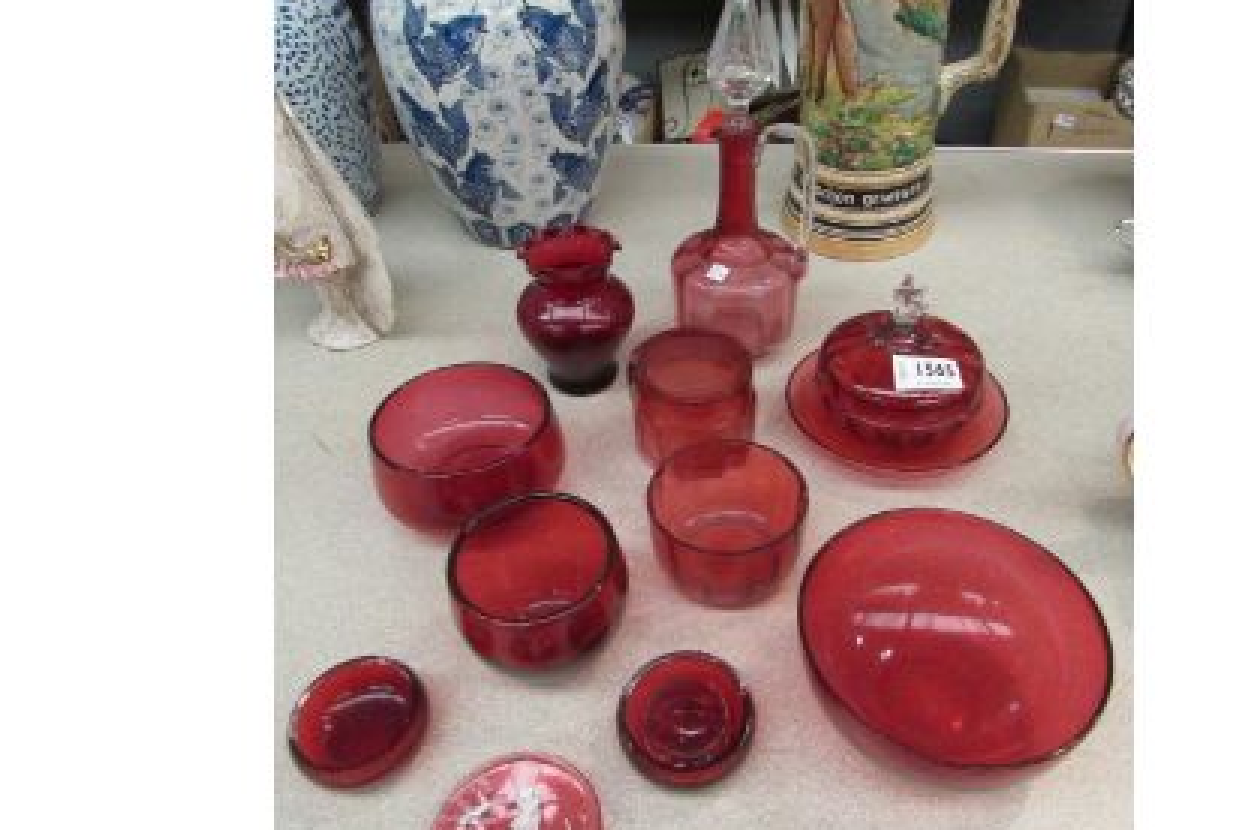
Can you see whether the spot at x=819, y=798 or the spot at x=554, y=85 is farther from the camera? It's the spot at x=554, y=85.
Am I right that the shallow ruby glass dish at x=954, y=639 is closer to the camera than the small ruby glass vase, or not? yes
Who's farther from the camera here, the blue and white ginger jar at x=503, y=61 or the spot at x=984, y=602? The blue and white ginger jar at x=503, y=61 is deeper.
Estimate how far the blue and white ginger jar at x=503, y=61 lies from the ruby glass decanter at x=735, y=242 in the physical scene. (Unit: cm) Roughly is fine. Straight line: 23 cm.
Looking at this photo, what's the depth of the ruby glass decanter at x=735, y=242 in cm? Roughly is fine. The depth is 93 cm.
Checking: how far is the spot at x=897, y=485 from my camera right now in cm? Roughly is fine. About 84 cm.
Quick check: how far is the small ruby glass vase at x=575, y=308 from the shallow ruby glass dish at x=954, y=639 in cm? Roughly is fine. About 36 cm.
